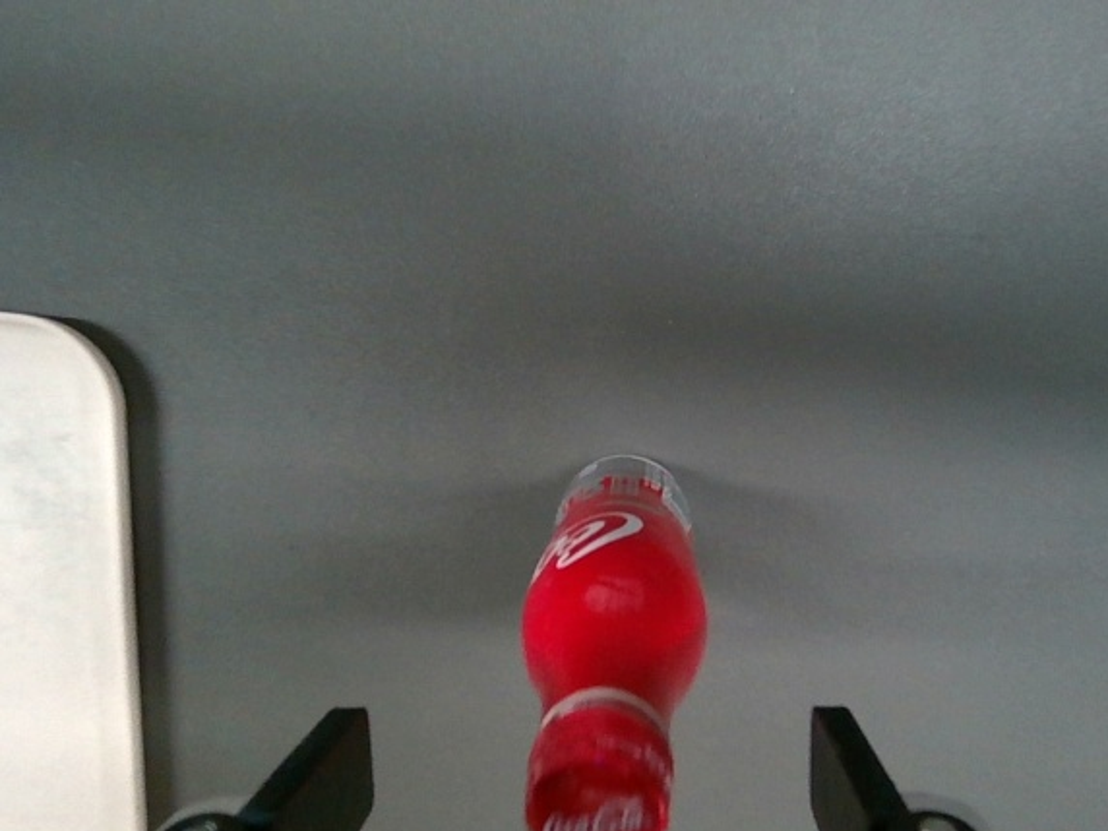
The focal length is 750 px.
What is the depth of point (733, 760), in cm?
32.9
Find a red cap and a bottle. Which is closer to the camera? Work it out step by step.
Red cap: at (601, 760), depth ≈ 11.7 cm
Bottle: at (613, 628), depth ≈ 15.2 cm
Depths: 11.7 < 15.2
Closer: red cap
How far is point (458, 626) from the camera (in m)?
0.316
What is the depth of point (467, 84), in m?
0.271
